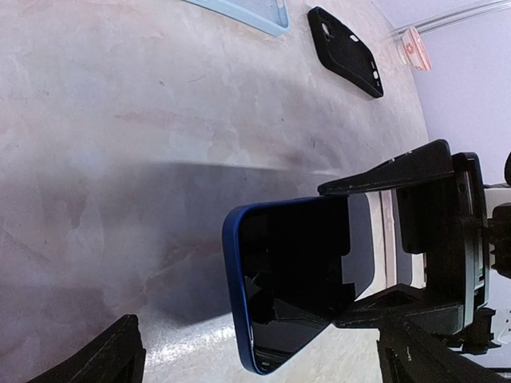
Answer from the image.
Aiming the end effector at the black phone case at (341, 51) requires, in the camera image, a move up.
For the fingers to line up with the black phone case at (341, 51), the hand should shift nine centimetres right.
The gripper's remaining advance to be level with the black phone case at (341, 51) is twenty-five centimetres.
